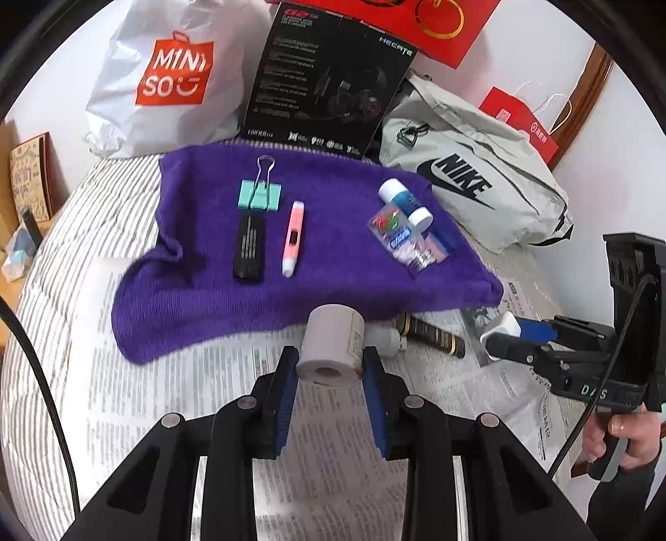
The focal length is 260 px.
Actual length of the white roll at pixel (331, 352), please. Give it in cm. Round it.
4 centimeters
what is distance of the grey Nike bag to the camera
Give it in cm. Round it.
32 centimeters
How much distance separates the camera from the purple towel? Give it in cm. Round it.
13 centimeters
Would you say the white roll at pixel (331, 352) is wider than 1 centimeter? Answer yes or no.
yes
